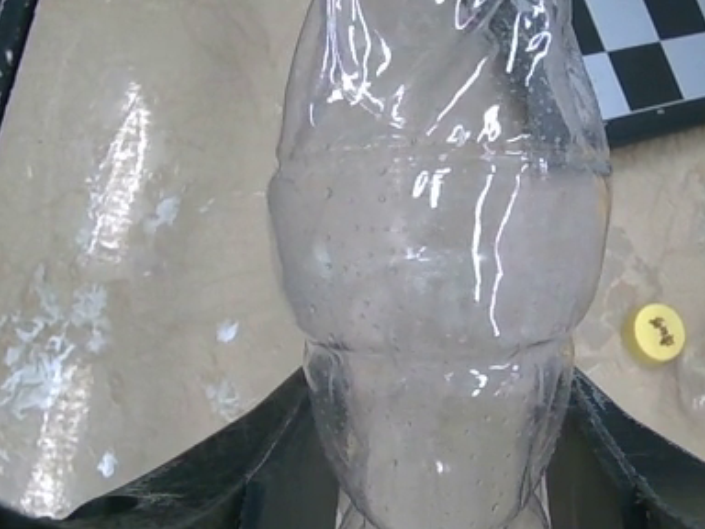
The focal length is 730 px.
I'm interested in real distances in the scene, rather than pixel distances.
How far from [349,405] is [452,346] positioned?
0.02 m

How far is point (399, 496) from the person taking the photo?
0.10 metres

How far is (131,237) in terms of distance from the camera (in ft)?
1.07

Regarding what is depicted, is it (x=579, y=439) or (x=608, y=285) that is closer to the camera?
(x=579, y=439)

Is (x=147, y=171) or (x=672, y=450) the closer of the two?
(x=672, y=450)

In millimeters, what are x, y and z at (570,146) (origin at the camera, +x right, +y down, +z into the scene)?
(30, -16, 98)

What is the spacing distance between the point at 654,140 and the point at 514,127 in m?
0.33

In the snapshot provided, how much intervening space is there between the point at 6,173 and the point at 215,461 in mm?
272

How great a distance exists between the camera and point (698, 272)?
1.194 feet

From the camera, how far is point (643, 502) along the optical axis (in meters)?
0.07

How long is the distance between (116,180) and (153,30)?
76mm

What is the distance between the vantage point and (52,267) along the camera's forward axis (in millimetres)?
318

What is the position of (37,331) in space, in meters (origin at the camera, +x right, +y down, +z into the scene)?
(-0.126, 0.028, 0.310)

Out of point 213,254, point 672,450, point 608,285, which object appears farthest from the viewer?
point 608,285

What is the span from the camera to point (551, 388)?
0.10 meters

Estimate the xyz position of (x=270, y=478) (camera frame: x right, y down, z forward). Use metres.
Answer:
(-0.010, 0.026, 0.087)

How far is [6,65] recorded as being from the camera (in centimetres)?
33.5

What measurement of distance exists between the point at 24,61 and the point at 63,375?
140mm

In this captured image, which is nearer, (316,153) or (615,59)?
(316,153)

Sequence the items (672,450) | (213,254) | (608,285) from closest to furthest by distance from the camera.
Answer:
(672,450) → (213,254) → (608,285)

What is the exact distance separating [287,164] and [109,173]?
25.1 centimetres

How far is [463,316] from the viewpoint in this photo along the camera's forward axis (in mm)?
94

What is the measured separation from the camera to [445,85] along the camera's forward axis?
0.312 ft
